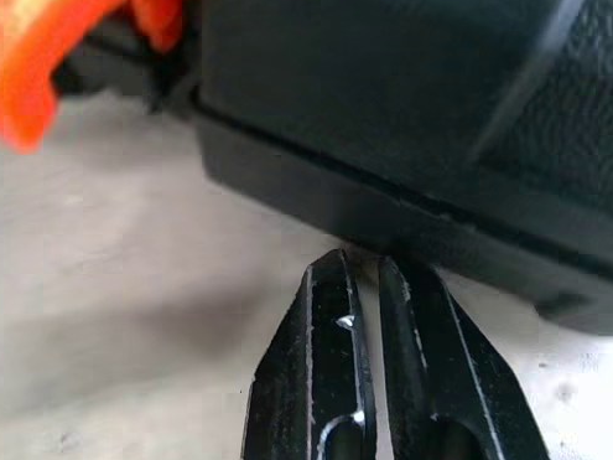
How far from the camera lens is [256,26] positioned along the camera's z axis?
0.058 meters

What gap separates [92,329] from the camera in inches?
3.66

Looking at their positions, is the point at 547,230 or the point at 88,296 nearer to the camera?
the point at 547,230

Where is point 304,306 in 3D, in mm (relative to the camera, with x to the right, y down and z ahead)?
(0, 11, 72)

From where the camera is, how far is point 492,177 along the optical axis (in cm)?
6.4

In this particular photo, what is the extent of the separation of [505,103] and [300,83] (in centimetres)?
2.5

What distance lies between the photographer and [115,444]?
8.6 centimetres

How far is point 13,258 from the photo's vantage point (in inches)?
3.80

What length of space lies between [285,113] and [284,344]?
3.3 centimetres

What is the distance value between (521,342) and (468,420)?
45 millimetres

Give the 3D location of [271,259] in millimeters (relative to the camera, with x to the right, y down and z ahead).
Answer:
(-7, 6, 101)

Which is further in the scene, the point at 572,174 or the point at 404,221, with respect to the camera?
the point at 404,221

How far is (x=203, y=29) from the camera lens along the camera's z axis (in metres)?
0.061

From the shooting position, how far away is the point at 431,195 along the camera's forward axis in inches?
2.85

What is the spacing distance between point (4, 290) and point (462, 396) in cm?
8.5

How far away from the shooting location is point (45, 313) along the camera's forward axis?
9.3 centimetres

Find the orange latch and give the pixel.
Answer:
(36, 16)

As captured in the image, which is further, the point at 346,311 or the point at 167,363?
the point at 167,363
